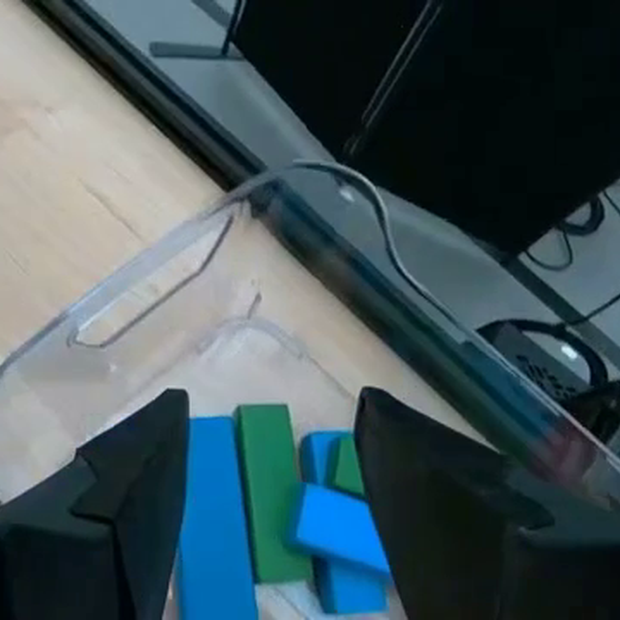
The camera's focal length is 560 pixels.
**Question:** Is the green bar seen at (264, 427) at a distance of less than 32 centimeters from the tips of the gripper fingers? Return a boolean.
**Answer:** true

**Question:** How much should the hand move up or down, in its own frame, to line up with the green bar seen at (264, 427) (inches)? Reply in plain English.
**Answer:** The up/down move of the end effector in its own frame that lines it up with the green bar seen at (264, 427) is 3 inches down.

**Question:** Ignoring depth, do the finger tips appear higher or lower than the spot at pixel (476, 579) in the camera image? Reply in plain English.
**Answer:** The finger tips are higher in the camera image.

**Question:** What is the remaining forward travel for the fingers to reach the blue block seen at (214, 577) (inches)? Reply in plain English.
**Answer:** Measured along the approach axis, the fingertips are short of the blue block seen at (214, 577) by 3 inches.

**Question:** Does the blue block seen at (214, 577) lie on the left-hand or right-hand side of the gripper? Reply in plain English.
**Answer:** Measured against the claw, the blue block seen at (214, 577) lies left.

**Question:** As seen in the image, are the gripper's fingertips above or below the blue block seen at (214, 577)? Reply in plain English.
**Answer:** The gripper's fingertips appear above the blue block seen at (214, 577) in the image.

